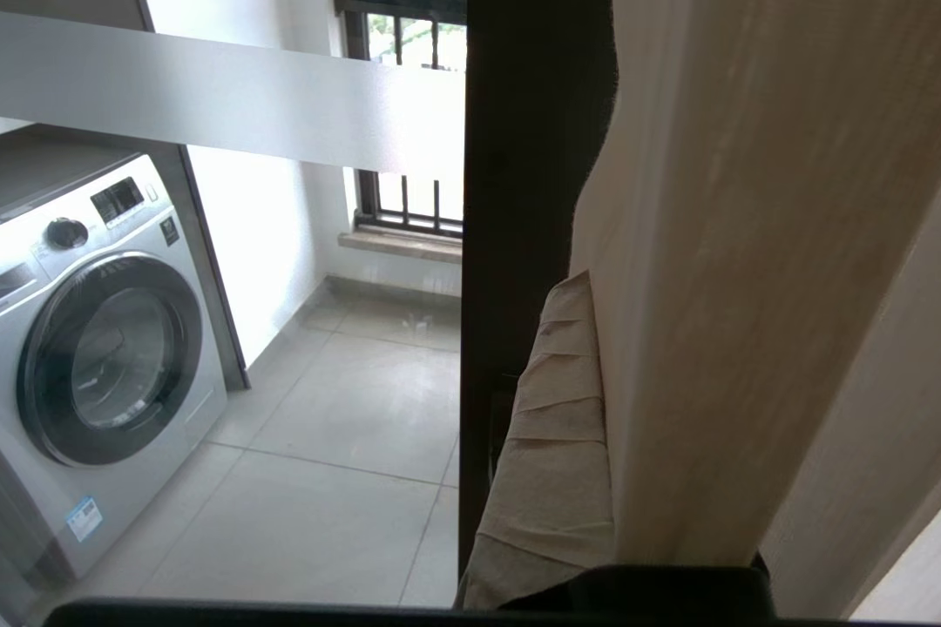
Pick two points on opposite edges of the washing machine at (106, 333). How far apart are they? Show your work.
Physical span: about 92.5 cm
Edges: (106, 148), (106, 550)
Span in the image = 550 - 148 = 402 px
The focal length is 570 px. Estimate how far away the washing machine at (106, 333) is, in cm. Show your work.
Depth = focal length * physical span / span in the image = 570 * 92.5 / 402 = 131.2 cm
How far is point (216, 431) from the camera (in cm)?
166.3
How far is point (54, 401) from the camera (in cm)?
108.9
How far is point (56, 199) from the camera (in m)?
1.072
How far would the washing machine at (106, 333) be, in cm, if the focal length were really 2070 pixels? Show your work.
Depth = focal length * physical span / span in the image = 2070 * 92.5 / 402 = 476.3 cm
